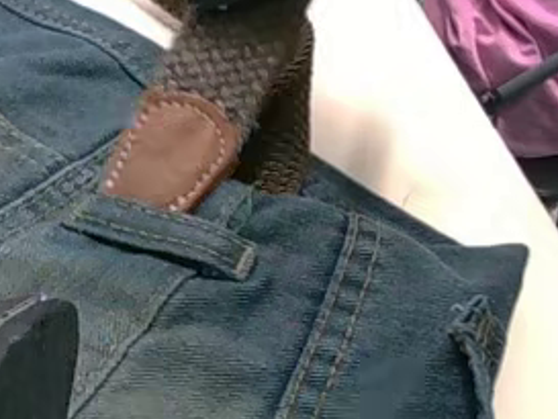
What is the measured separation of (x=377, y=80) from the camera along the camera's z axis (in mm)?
371

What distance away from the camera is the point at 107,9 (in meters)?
0.343

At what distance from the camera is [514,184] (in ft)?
1.115

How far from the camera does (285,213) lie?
0.848ft

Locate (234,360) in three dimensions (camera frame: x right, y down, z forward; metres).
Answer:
(-0.012, 0.041, 0.216)

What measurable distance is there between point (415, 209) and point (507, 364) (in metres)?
0.074

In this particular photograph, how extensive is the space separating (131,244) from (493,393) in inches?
4.51

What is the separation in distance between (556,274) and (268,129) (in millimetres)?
121

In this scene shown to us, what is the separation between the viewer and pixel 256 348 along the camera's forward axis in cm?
22.1

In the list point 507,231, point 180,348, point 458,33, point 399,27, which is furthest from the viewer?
point 458,33

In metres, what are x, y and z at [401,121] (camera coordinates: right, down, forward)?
(0.052, -0.037, 0.351)

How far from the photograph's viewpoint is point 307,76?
10.57 inches

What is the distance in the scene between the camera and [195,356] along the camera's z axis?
0.697 feet

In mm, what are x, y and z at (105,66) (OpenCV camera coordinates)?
(-63, -52, 302)

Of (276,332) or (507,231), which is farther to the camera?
(507,231)

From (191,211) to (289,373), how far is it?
5.8 centimetres

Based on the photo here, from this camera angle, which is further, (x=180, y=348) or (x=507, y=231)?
(x=507, y=231)

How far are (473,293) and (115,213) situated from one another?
0.380 ft

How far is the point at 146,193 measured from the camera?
0.802 ft

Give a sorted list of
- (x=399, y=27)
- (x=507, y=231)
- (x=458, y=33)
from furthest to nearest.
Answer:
(x=458, y=33), (x=399, y=27), (x=507, y=231)

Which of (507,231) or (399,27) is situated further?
(399,27)

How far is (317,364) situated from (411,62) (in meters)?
0.213

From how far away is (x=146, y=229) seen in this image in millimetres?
235
